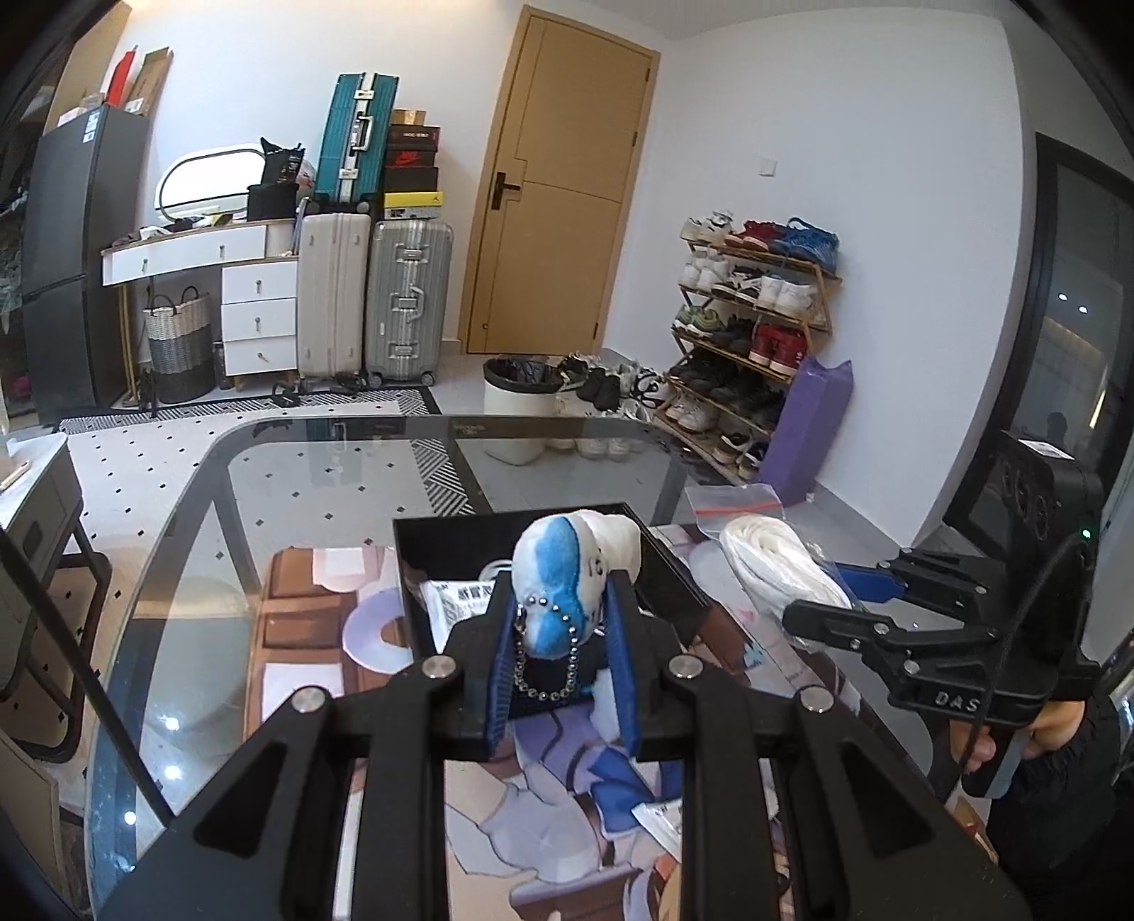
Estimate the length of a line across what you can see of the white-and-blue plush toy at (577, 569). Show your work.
Real span ≈ 3.3 cm
Edge pixels: (569, 513), (588, 638)
Span in pixels = √((588 - 569)² + (638 - 513)²) = 126 px
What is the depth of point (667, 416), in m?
1.982
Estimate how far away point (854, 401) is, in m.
1.342
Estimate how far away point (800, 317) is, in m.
1.284
